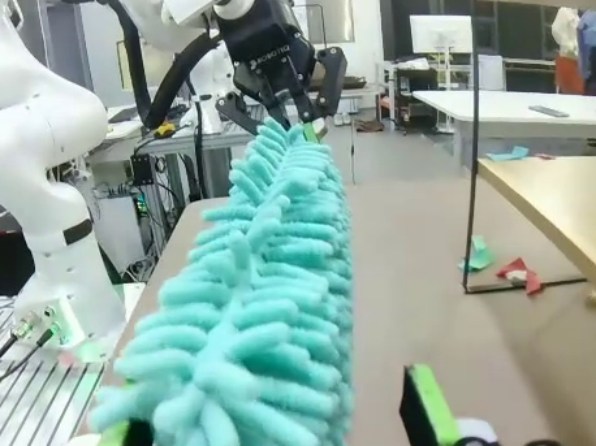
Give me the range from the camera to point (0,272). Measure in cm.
I'd estimate 195.0cm.
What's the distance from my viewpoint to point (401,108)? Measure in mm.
Maybe 5288mm.
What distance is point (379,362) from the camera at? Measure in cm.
Around 43.1cm.
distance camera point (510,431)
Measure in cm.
Maybe 33.2cm.
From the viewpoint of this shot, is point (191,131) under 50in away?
no
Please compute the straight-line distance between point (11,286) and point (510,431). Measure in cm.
229.6cm or so.
